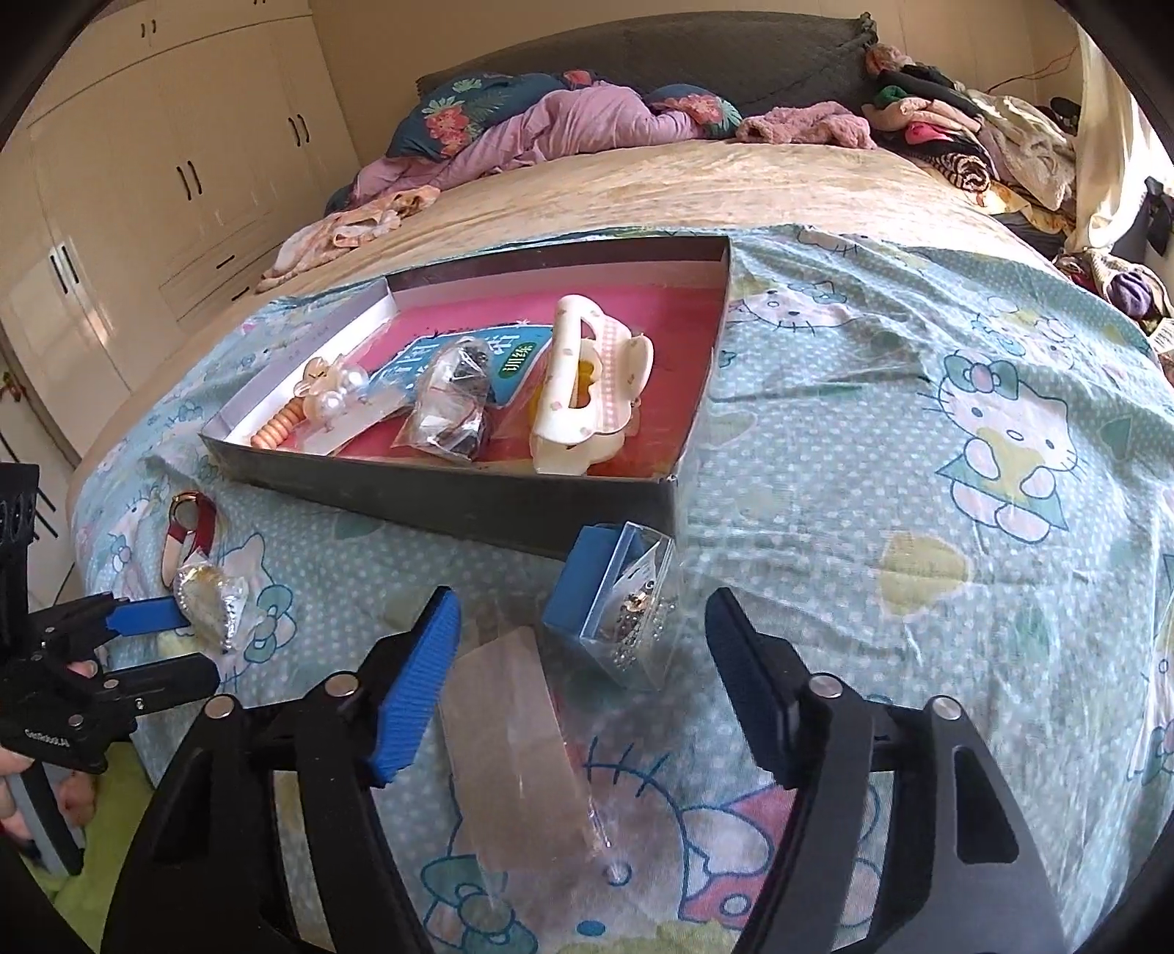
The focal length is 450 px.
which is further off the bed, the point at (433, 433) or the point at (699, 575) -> the point at (433, 433)
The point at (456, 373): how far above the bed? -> approx. 35 millimetres
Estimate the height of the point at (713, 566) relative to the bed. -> approx. 0 millimetres
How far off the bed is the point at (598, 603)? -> approx. 35 millimetres
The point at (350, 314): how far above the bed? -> approx. 36 millimetres
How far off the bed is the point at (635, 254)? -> approx. 22 millimetres
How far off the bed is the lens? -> approx. 125 millimetres
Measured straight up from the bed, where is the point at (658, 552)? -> approx. 35 millimetres
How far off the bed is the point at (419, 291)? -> approx. 22 millimetres
